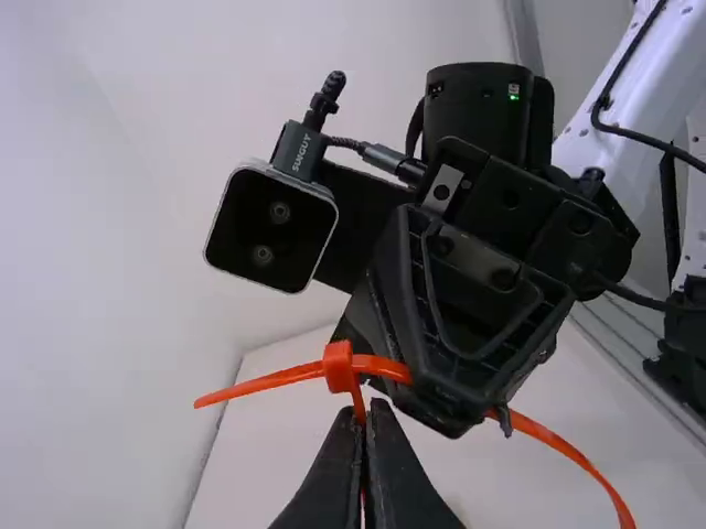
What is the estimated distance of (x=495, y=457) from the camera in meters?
0.551

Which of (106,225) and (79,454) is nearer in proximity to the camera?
(79,454)

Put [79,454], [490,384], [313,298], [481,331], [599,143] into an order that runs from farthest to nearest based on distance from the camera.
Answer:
[313,298] → [79,454] → [599,143] → [481,331] → [490,384]

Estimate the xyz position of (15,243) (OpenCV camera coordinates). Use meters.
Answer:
(-0.435, -0.032, 0.535)

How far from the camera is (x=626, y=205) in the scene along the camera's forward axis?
265 millimetres

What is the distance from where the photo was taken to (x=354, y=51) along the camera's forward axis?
82.0cm

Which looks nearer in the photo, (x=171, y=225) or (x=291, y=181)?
(x=291, y=181)

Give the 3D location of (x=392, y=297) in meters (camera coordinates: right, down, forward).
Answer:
(0.008, 0.008, 0.115)

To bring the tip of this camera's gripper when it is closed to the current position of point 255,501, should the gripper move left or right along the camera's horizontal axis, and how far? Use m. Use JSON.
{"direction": "left", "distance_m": 0.156}

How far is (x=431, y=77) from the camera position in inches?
8.81

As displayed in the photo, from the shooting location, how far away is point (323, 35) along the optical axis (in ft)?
2.644

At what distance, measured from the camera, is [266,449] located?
28.18 inches

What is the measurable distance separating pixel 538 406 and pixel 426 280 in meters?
0.570

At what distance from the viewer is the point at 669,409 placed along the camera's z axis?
51.1cm

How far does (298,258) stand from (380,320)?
6.0cm

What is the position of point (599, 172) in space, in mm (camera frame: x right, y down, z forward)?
(140, -57, 253)

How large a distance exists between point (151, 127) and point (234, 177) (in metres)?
0.822

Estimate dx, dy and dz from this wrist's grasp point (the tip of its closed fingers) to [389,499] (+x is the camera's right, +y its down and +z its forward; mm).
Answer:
(3, -4, -38)

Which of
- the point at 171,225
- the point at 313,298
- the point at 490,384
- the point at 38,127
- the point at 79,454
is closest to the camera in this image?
the point at 490,384

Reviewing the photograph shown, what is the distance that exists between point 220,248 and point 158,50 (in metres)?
0.814

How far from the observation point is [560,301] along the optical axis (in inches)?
5.28

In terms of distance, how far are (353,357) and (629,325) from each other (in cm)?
68.1

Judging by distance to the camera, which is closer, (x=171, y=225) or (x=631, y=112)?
(x=631, y=112)

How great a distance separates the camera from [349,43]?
814mm

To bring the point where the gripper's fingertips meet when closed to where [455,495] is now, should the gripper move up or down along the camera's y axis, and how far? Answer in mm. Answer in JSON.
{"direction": "down", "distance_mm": 241}

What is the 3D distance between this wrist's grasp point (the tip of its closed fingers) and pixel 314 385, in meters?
0.767

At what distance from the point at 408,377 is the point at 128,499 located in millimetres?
639
